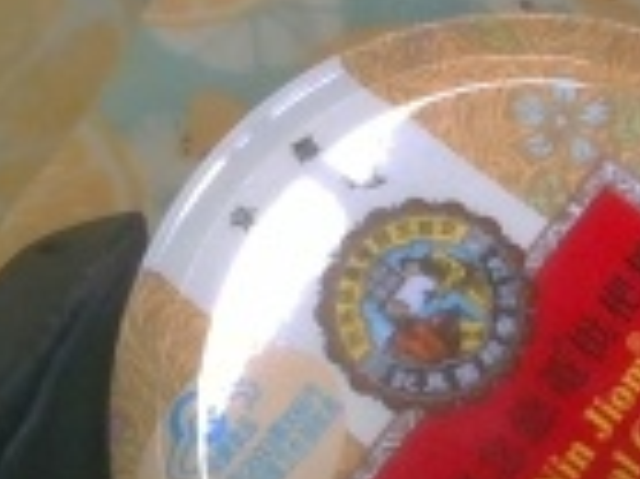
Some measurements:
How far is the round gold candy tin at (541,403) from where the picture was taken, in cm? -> 6.6 cm
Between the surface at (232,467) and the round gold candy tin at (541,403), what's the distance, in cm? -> 2.1 cm
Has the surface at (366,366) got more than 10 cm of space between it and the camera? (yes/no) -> No
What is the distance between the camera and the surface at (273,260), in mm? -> 71 mm
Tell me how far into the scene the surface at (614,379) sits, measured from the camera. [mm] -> 66 mm
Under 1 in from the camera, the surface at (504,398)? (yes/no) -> No
